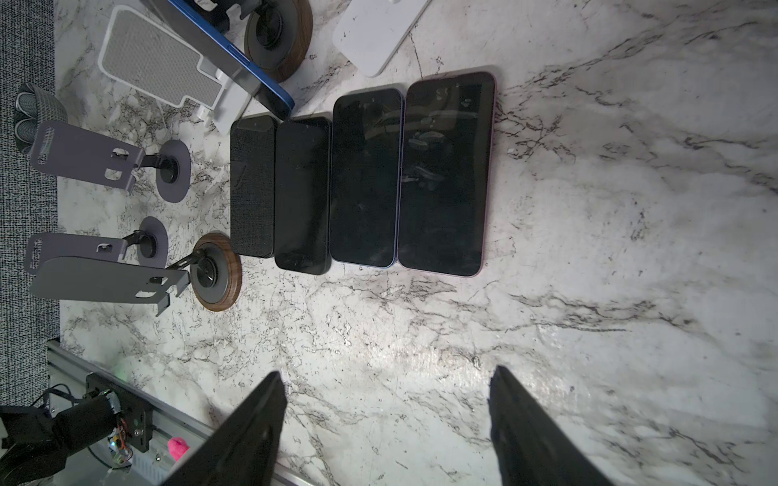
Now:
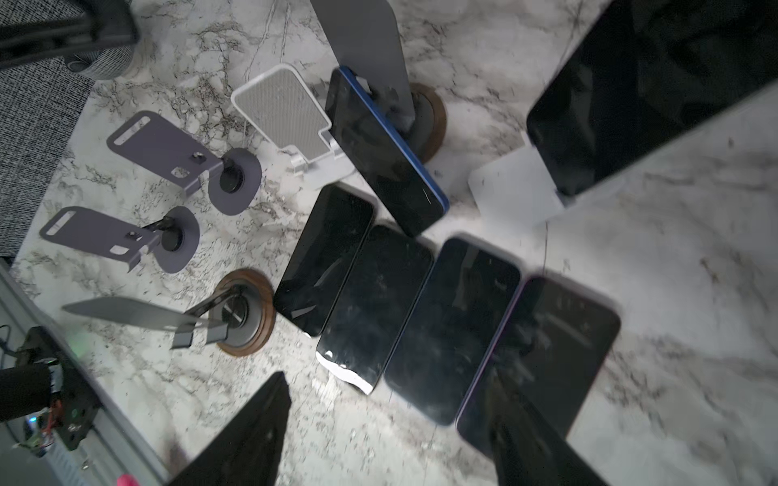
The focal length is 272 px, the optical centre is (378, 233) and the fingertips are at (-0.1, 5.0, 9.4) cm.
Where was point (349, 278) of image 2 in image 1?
[276, 188]
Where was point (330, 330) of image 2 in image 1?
[279, 243]
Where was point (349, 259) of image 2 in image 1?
[269, 174]
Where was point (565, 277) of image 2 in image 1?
[440, 73]
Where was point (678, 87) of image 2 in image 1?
out of view
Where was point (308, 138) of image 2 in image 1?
[194, 80]
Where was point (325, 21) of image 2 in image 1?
out of view
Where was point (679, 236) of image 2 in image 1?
out of view
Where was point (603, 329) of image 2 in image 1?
[482, 94]
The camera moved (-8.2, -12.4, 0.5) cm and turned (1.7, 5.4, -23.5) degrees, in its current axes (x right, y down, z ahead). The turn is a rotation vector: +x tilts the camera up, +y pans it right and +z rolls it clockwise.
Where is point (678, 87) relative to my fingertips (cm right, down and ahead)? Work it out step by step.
Match in image 1: out of view, so can't triangulate
Depth ≈ 11.8 cm
Right of the camera ≈ 13.1 cm
Down from the camera ≈ -5.9 cm
From the fingertips = (right, down, depth) - fingertips = (13.1, -5.9, 11.8) - (-0.1, 5.0, 9.4) = (13.2, -10.9, 2.4) cm
Is that point where the fingertips would close? no
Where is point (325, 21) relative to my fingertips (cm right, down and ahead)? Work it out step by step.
Match in image 1: out of view, so can't triangulate
Depth ≈ 19.4 cm
Right of the camera ≈ -3.8 cm
Down from the camera ≈ -14.1 cm
From the fingertips = (right, down, depth) - fingertips = (-3.8, -14.1, 19.4) - (-0.1, 5.0, 9.4) = (-3.7, -19.1, 10.0) cm
Is that point where the fingertips would close? no
